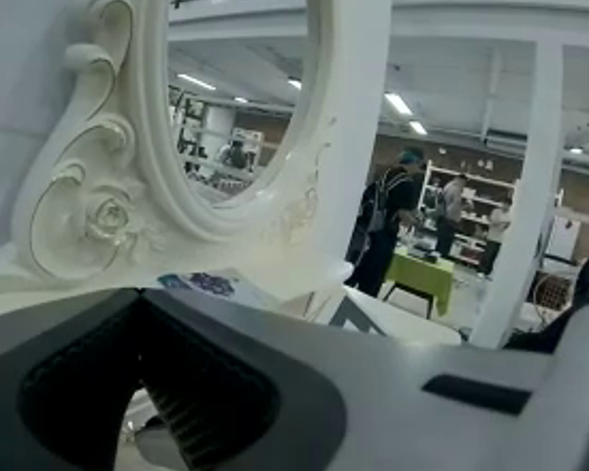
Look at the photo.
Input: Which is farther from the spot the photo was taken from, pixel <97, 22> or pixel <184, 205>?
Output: pixel <184, 205>
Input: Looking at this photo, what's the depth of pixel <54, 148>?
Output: approx. 23.2 cm
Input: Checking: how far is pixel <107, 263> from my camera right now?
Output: approx. 33.2 cm
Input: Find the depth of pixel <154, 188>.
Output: approx. 35.0 cm
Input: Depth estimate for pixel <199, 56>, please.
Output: approx. 37.2 cm
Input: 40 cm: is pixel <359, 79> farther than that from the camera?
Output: yes
